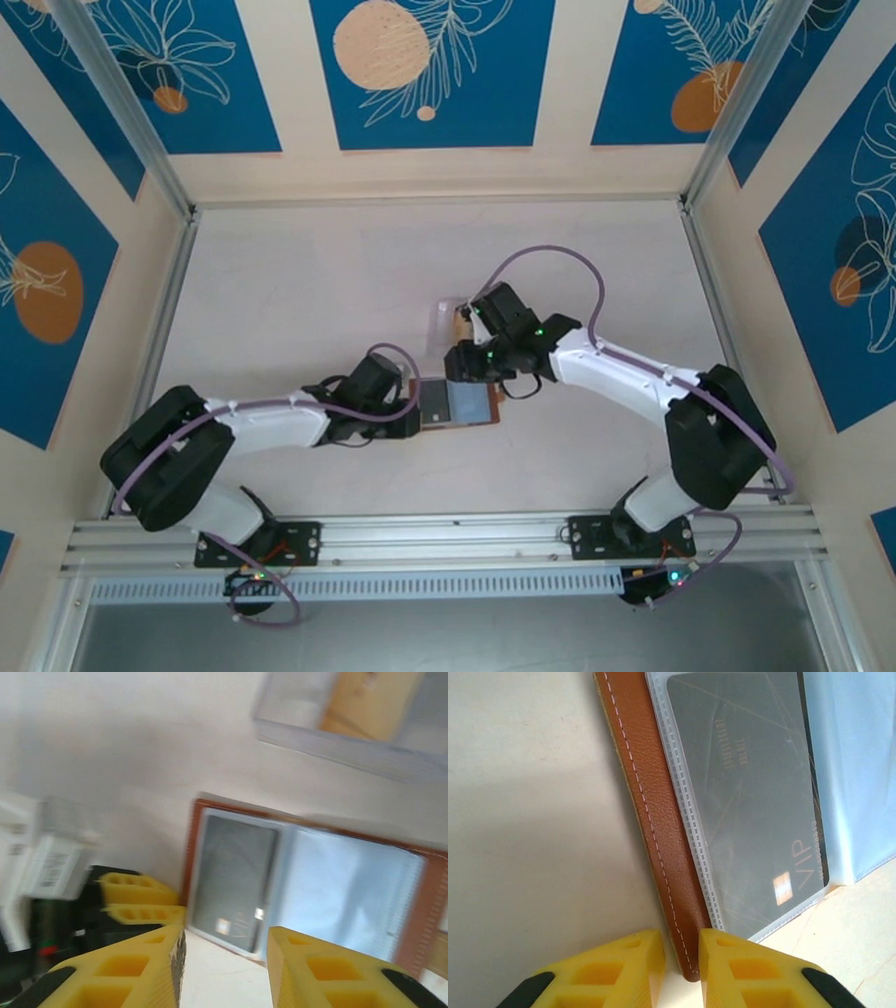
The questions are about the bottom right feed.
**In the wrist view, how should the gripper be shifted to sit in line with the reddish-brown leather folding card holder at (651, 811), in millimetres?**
8 mm to the left, then 45 mm up

